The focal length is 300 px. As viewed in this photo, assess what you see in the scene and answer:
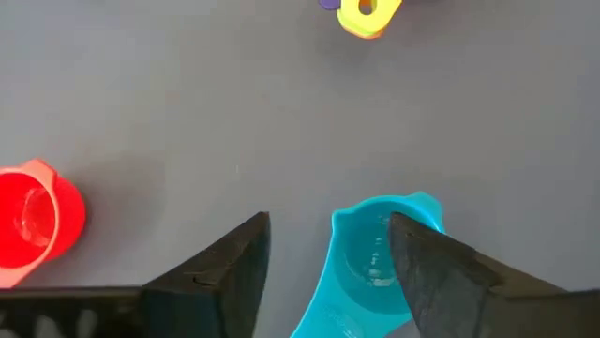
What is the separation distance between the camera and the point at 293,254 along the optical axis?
22.3 cm

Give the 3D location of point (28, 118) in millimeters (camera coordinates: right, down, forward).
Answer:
(-209, -41, 230)

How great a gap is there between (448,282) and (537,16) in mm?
266

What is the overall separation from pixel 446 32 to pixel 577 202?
162mm

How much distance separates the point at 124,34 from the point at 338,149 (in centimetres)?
19.0

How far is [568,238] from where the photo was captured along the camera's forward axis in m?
0.225

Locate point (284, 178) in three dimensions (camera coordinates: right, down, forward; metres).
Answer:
(-0.014, 0.005, 0.226)

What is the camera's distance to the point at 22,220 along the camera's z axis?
0.644 feet

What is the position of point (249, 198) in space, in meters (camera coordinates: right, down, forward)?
(-0.039, 0.019, 0.226)

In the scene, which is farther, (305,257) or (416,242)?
(305,257)

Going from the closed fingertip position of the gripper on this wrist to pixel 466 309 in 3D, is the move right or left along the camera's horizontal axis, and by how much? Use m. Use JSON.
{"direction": "right", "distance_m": 0.025}

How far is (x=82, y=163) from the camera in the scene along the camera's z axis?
0.227m

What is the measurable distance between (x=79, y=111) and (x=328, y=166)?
19.5 cm

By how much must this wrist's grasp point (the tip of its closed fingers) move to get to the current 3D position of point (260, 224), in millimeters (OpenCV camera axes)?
(-23, -3, -16)

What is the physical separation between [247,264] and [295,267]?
0.153 m

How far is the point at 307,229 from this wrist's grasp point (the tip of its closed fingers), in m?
0.117

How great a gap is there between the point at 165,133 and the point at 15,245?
116mm

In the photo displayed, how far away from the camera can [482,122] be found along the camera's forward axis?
0.230m

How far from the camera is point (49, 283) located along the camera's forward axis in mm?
219

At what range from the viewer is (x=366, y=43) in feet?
0.758

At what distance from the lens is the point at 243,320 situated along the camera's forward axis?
0.076m

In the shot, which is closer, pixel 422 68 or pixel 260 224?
pixel 260 224

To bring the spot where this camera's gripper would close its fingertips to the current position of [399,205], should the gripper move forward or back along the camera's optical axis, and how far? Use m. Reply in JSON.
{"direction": "forward", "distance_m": 0.071}

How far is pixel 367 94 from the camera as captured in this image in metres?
0.229

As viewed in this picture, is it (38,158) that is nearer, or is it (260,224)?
(260,224)
